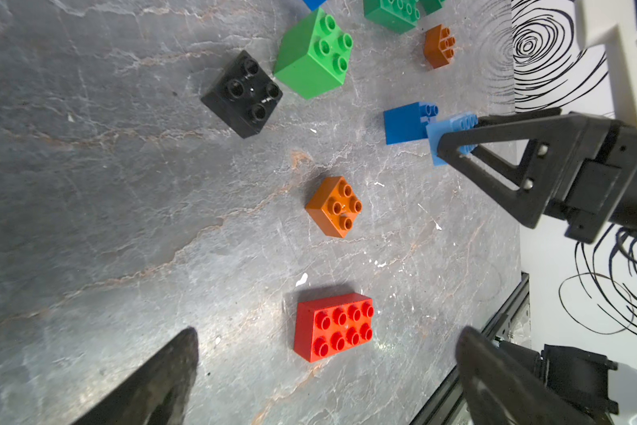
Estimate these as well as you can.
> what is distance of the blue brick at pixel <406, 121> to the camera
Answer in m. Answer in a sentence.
The blue brick at pixel <406, 121> lies at roughly 0.252m from the camera.
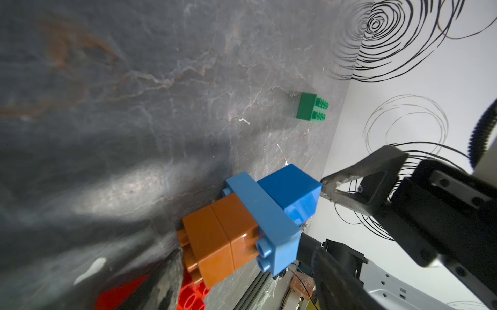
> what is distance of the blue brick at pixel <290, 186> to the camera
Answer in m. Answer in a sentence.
The blue brick at pixel <290, 186> lies at roughly 0.129m from the camera.
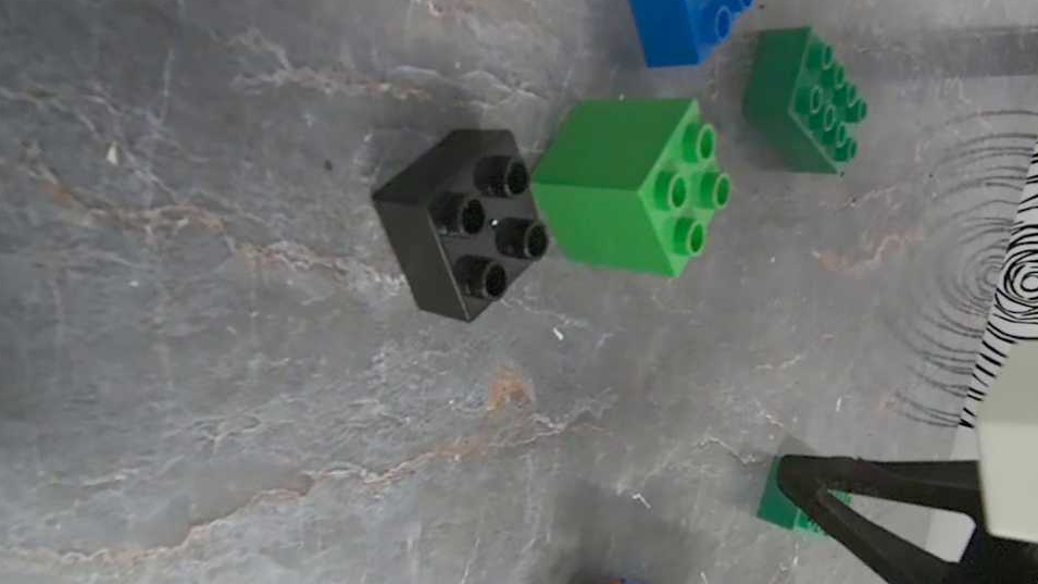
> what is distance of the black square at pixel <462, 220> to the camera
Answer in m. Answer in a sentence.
The black square at pixel <462, 220> lies at roughly 0.163m from the camera.
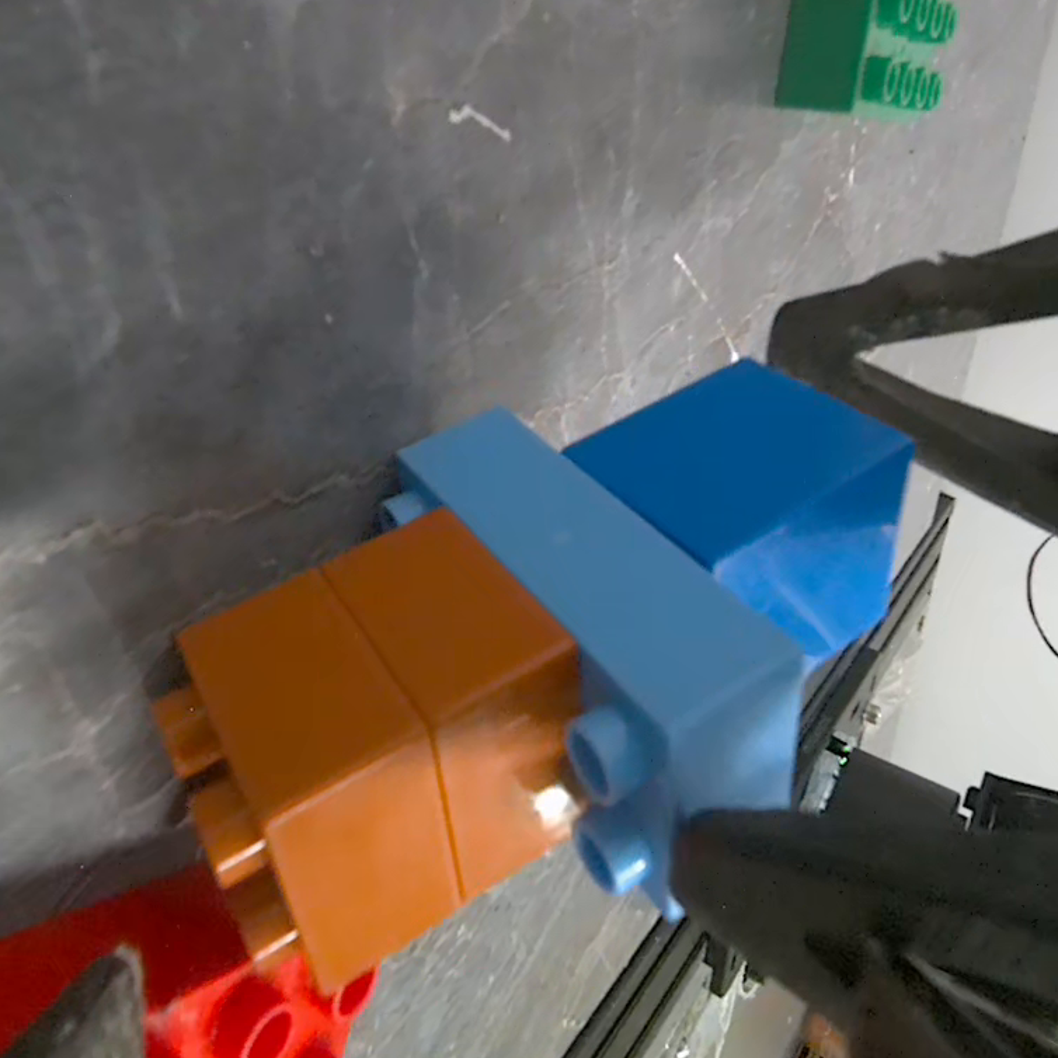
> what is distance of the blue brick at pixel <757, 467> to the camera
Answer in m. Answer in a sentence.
The blue brick at pixel <757, 467> lies at roughly 0.129m from the camera.
